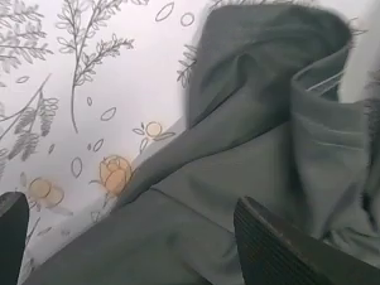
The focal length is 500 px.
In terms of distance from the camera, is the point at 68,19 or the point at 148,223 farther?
the point at 148,223

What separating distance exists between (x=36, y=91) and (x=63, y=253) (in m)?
0.084

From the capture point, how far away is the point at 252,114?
0.250 m

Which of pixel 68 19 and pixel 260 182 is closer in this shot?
pixel 68 19

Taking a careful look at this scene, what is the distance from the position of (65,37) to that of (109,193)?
80 millimetres

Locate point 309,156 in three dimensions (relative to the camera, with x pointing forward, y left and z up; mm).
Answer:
(245, -57, -7)

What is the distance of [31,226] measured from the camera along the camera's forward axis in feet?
0.797

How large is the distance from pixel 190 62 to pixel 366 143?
92 millimetres

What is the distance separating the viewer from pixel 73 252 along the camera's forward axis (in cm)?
24.8

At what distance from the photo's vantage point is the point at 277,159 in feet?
0.835

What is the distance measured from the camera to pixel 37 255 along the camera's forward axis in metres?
0.246

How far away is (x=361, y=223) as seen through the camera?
0.262 meters

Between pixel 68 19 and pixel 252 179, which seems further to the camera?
pixel 252 179

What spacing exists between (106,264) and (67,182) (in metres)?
0.047

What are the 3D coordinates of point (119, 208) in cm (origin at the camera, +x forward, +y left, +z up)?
(24.8, 3.6, -3.3)

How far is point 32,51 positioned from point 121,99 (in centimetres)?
4.9

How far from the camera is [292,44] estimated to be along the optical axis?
0.248 metres

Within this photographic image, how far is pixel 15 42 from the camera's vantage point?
229 mm

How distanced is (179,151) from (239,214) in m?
0.108

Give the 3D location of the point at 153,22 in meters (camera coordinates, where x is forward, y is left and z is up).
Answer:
(0.237, 0.018, 0.058)

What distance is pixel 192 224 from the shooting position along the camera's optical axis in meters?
0.254
